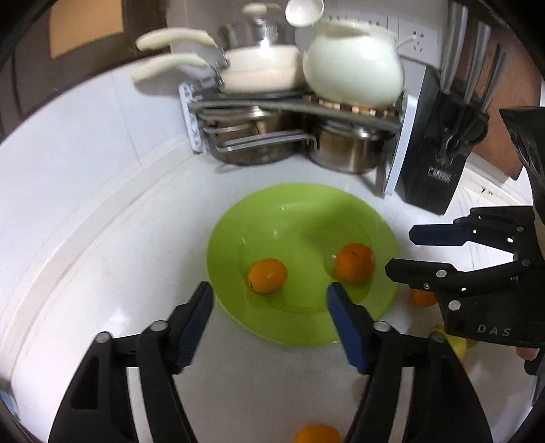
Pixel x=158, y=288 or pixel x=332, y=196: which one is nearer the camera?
pixel x=158, y=288
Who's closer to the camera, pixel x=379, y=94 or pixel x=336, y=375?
pixel x=336, y=375
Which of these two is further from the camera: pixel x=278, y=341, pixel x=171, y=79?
pixel x=171, y=79
